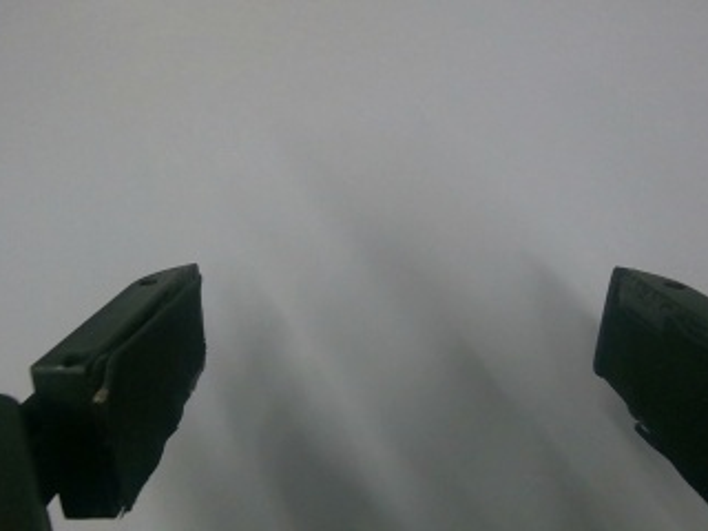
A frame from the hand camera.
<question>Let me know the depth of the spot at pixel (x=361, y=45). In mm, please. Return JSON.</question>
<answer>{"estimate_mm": 182}</answer>
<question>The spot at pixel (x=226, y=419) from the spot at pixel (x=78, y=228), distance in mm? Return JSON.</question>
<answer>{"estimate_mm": 76}</answer>
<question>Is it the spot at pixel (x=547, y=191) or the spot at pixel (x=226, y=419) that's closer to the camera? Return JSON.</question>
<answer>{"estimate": "spot at pixel (x=226, y=419)"}</answer>
